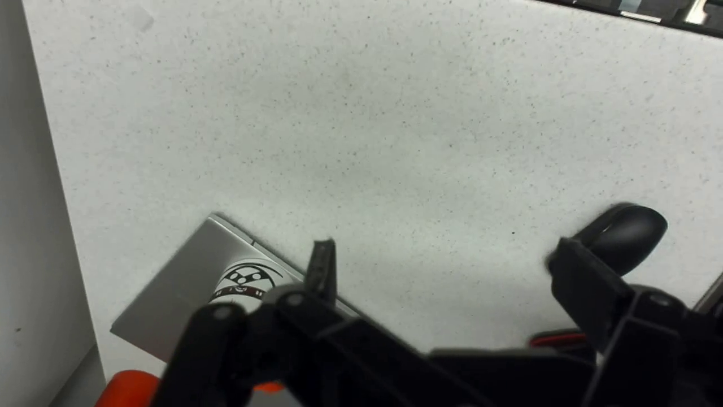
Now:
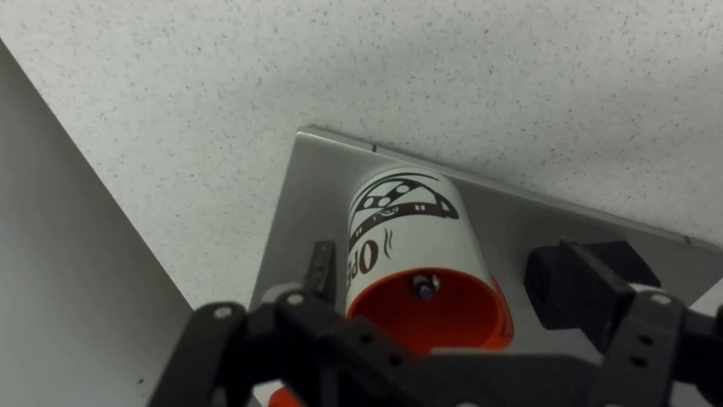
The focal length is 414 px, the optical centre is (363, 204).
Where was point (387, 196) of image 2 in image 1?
[245, 278]
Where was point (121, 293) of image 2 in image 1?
[34, 259]
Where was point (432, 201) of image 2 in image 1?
[269, 291]
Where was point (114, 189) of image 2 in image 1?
[69, 196]
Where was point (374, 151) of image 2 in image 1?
[251, 244]
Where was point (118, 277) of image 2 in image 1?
[37, 247]
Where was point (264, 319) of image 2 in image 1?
on the gripper
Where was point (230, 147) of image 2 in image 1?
[163, 203]
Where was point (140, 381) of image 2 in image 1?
[17, 329]
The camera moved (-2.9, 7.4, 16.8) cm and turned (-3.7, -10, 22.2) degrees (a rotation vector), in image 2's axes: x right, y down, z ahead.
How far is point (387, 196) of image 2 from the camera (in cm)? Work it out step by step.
Same point in image 1: (245, 278)
Lens distortion: small
Without the rotation = (245, 278) rotated by (3.7, 10, -22.2) degrees = (349, 274)
Disparity in y = 274 - 196 = 78 px
Pixels from centre = 274 - 204 = 70 px
Depth = (focal length · move down - pixels from centre · move ahead) / disparity = (414 · 7.4 - 70 · 16.8) / 78 = (3063.6 - 1176) / 78 = 1887.6 / 78 = 24.2 cm
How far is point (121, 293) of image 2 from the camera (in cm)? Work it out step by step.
Same point in image 1: (34, 259)
Lens distortion: small
Without the rotation = (34, 259) rotated by (3.7, 10, -22.2) degrees = (174, 321)
Disparity in x = 174 - 121 = 53 px
Pixels from centre = 174 - 363 = -189 px
Depth = (focal length · move right - pixels from centre · move ahead) / disparity = (414 · (-2.9) - (-189) · 16.8) / 53 = (-1200.6 - (-3175.2)) / 53 = 1974.6 / 53 = 37.3 cm
